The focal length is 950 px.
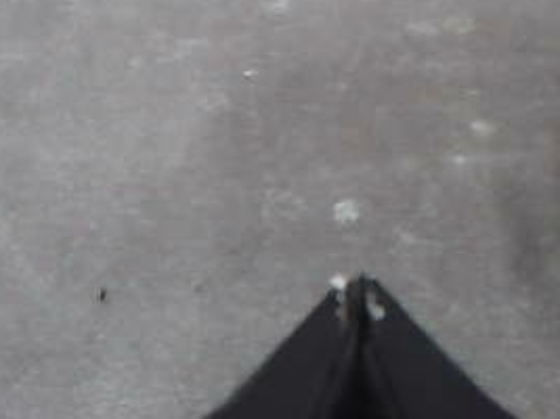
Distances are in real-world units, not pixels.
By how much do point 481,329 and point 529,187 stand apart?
0.074m

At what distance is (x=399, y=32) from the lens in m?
0.429

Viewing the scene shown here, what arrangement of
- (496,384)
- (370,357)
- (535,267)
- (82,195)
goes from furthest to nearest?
(82,195)
(535,267)
(496,384)
(370,357)

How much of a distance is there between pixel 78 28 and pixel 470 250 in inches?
8.40

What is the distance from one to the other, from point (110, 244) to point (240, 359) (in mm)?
66

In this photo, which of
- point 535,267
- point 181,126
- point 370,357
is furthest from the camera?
point 181,126

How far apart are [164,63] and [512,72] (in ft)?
0.491

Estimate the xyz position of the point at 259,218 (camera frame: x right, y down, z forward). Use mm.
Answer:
(-7, 3, 328)

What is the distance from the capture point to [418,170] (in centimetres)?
34.9

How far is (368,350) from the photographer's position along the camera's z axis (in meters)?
0.109

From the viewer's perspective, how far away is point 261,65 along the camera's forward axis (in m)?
0.405

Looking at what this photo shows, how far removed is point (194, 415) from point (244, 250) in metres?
0.066

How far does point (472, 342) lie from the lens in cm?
28.5

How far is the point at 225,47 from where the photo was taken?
0.417 m

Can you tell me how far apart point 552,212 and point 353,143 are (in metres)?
0.079

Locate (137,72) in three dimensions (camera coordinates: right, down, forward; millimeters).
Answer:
(-60, -58, 401)

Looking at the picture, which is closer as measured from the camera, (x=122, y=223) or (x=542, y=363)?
(x=542, y=363)

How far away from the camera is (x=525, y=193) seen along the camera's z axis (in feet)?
1.112

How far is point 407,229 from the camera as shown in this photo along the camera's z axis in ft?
1.064

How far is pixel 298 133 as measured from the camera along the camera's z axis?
0.368 m

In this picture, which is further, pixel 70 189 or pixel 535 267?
pixel 70 189

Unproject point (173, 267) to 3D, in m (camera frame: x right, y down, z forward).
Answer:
(-0.034, 0.018, 0.311)
